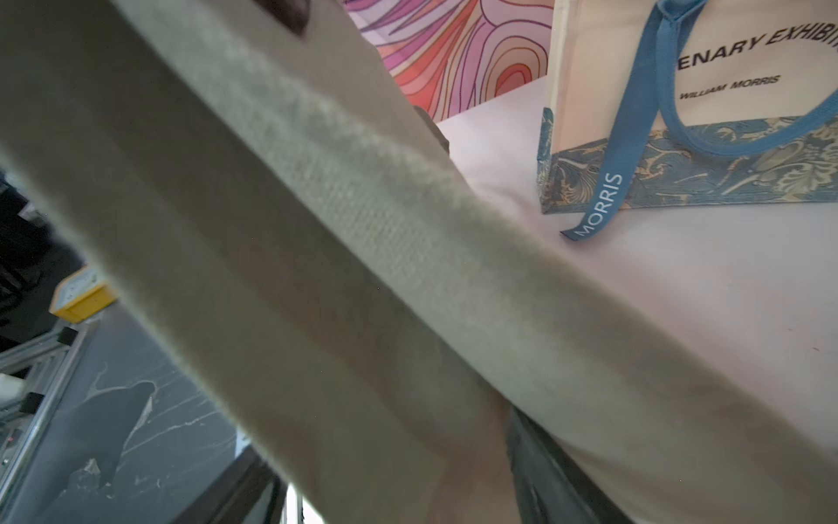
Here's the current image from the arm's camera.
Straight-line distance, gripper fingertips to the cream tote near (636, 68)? ~0.390 m
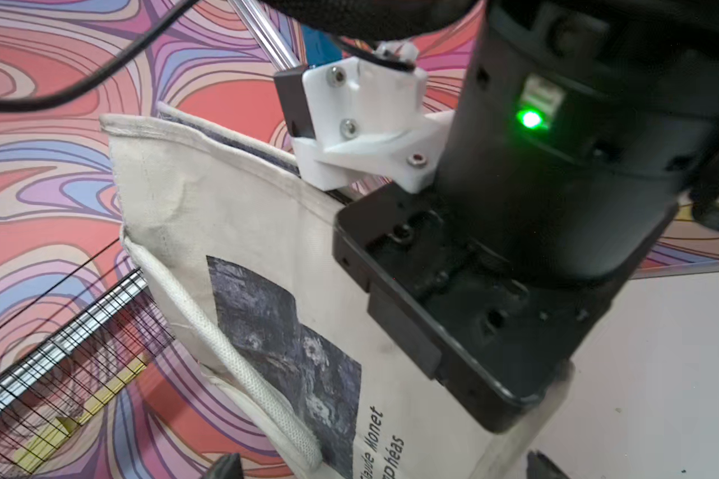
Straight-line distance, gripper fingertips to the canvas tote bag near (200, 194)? ~0.193 m
